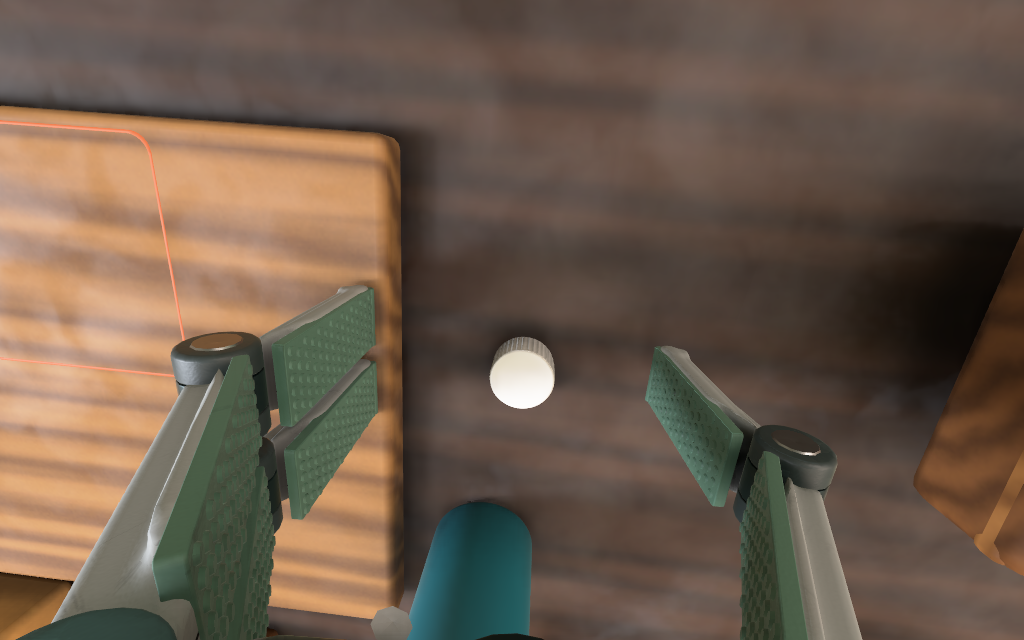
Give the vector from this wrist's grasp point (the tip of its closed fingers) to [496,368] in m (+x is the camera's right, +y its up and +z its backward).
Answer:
(-0.007, 0.002, -0.016)

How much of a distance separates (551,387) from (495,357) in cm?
3.0

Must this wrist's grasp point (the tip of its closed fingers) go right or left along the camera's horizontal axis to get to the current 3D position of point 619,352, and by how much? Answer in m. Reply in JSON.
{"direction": "right", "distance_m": 0.052}

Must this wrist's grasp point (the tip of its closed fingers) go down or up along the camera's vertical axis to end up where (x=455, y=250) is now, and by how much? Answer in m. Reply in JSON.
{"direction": "up", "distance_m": 0.056}

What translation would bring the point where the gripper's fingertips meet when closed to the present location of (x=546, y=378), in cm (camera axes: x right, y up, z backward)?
(1.5, -0.3, -1.6)

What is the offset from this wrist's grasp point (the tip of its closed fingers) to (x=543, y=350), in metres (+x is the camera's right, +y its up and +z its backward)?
(0.015, 0.009, -0.023)

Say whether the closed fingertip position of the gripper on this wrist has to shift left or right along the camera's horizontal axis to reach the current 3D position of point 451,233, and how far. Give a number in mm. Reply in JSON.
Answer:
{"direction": "left", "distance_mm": 28}

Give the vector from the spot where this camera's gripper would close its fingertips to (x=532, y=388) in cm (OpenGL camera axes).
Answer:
(0.9, -0.8, -1.8)

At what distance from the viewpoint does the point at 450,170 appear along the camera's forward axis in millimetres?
183

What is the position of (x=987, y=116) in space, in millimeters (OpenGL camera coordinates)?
(184, 79, -163)

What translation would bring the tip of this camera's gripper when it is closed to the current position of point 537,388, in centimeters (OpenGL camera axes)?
(1.2, -0.8, -1.8)

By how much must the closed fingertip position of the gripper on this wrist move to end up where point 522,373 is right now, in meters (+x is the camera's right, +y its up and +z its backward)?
(0.005, -0.001, -0.016)

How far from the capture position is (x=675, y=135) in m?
0.173

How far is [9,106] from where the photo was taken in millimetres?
171

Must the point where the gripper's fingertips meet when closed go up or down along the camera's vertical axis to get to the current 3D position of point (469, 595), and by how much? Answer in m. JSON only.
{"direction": "down", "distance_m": 0.094}

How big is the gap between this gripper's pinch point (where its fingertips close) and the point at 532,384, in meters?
0.021

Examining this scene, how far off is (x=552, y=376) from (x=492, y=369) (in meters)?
0.027

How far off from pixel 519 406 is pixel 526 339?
32 mm

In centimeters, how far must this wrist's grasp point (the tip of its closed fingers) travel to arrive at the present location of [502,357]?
1.7

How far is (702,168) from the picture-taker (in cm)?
17.6
